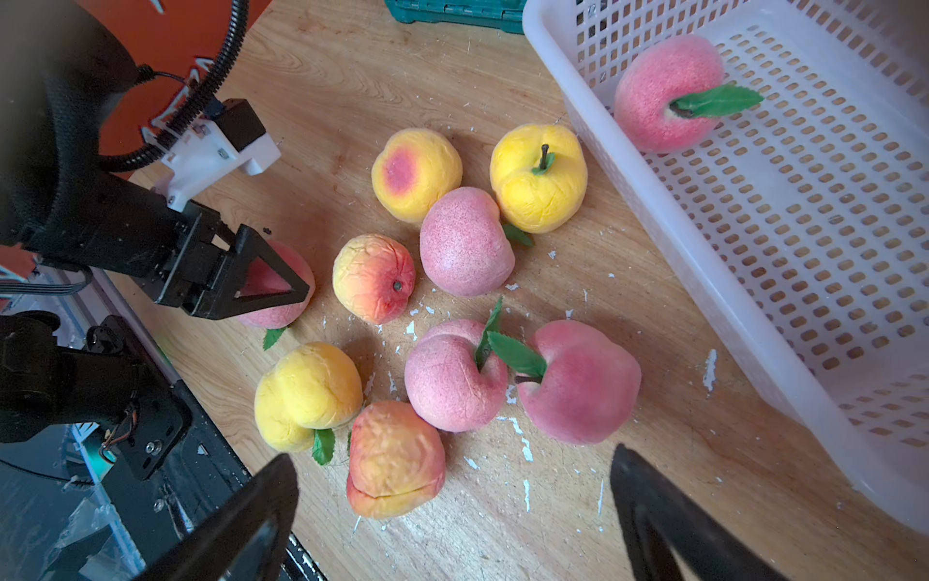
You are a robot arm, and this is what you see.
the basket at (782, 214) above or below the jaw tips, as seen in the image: above
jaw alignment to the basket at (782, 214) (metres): right by 0.245, up by 0.022
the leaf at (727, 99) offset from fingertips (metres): right by 0.176, up by 0.093, forward by 0.179
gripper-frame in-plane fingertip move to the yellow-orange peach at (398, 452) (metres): left by 0.039, down by 0.101
